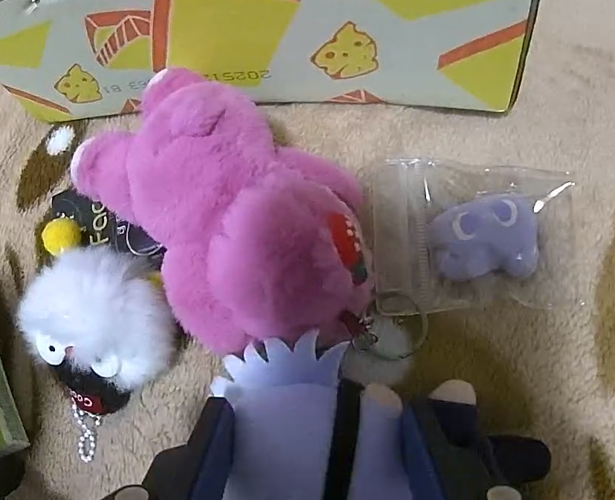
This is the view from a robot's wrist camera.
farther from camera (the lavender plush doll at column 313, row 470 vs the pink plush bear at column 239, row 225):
The pink plush bear.
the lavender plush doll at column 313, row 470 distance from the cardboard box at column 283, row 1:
0.14 metres.
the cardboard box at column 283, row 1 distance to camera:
0.14 metres.
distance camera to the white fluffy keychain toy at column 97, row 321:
0.14 metres.
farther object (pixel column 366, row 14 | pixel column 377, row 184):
Pixel column 377, row 184.
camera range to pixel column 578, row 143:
0.16 metres.
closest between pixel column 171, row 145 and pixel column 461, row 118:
Pixel column 171, row 145.
